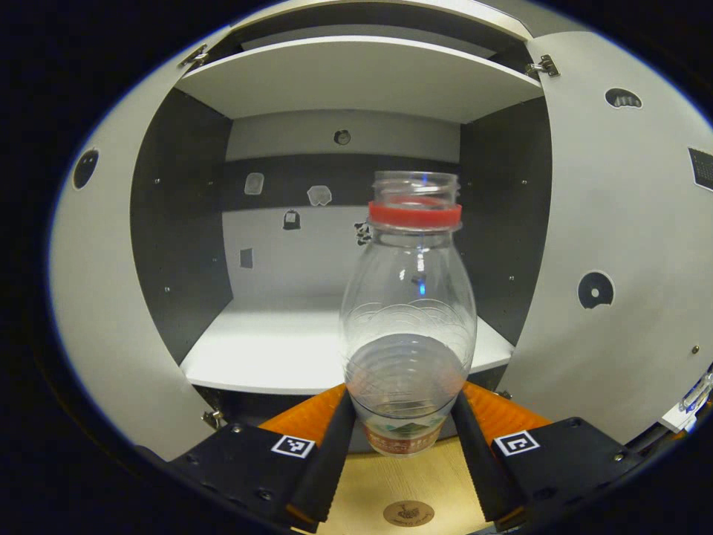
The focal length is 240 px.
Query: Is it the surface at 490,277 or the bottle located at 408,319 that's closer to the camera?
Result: bottle located at 408,319
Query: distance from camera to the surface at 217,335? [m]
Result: 0.331
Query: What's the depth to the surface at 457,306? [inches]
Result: 3.1
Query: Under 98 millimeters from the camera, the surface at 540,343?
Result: No.
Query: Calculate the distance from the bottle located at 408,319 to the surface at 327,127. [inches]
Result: 18.5
